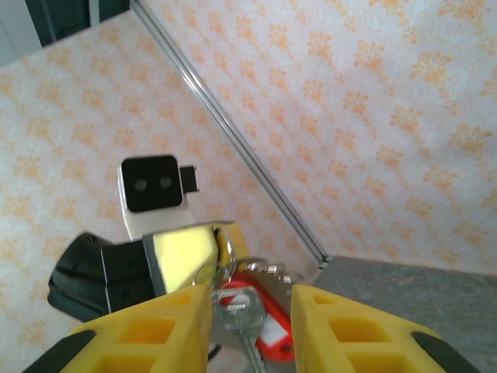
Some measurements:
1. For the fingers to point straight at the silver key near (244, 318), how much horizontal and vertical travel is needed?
Left by 0.4 cm, then down by 4.8 cm
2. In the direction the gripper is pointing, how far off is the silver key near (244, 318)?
Approximately 3.3 cm
